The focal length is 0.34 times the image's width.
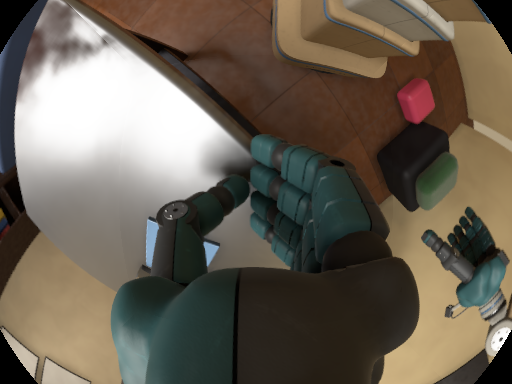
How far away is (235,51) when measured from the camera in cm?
62.5

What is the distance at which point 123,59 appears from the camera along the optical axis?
4.04 inches

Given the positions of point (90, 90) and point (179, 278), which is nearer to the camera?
point (179, 278)

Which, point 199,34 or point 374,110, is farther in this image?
point 374,110

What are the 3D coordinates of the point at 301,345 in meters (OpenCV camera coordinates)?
(0.007, 0.023, 0.019)

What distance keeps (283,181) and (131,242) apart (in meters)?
0.281

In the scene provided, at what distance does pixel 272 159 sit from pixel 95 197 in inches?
10.68

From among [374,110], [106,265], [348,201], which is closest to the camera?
[348,201]

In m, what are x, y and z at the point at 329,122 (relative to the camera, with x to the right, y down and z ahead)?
(0.392, -0.370, 0.827)

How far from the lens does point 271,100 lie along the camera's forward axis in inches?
30.21

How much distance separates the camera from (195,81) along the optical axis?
482mm

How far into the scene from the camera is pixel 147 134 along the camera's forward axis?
151mm

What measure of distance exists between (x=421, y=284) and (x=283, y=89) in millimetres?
1327

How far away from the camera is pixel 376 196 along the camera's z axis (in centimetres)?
111.0

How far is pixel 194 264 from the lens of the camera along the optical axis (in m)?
0.085

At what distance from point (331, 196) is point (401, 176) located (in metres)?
0.970

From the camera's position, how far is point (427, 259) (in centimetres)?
63.4

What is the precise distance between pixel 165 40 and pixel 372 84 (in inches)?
43.73

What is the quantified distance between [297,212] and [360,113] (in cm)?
97.8

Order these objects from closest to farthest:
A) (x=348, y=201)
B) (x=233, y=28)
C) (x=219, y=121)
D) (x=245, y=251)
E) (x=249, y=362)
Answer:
(x=249, y=362), (x=348, y=201), (x=219, y=121), (x=245, y=251), (x=233, y=28)

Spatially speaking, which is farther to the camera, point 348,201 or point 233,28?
point 233,28

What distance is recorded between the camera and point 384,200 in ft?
3.728

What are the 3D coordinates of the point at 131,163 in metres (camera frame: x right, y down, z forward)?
(-0.146, -0.033, 0.167)
